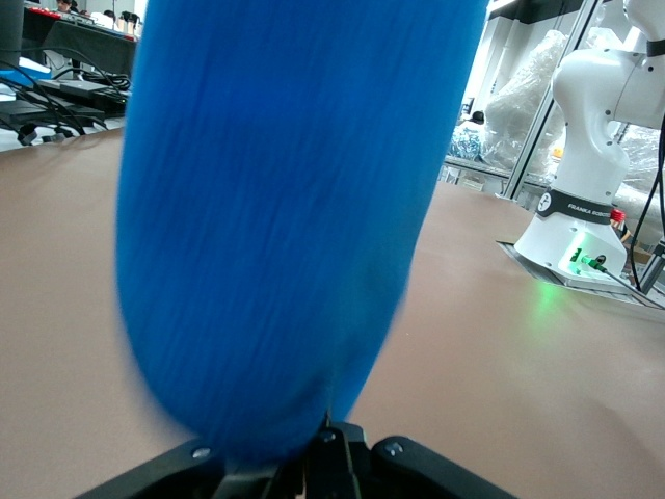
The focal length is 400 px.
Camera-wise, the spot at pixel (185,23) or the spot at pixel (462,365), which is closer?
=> spot at pixel (185,23)
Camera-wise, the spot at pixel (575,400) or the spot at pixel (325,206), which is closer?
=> spot at pixel (325,206)
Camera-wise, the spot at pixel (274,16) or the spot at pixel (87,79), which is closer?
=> spot at pixel (274,16)
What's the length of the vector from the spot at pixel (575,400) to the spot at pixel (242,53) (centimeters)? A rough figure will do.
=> 45
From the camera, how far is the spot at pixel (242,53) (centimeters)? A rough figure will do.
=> 8
